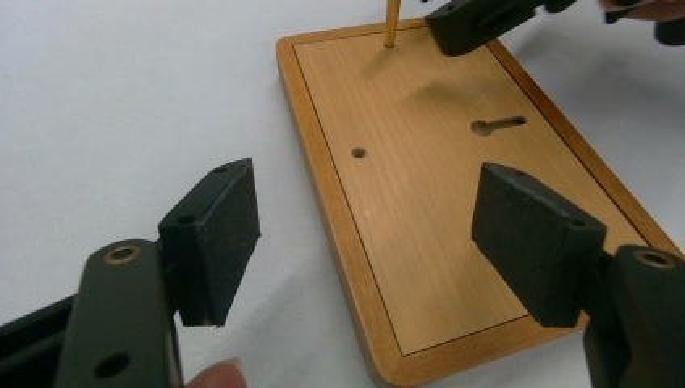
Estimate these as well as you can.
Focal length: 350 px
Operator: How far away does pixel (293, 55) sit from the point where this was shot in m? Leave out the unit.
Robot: 0.171
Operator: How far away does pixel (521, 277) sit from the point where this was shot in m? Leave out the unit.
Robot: 0.073
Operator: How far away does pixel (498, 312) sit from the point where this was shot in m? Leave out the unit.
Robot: 0.108
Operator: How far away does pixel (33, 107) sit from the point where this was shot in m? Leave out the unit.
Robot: 0.173
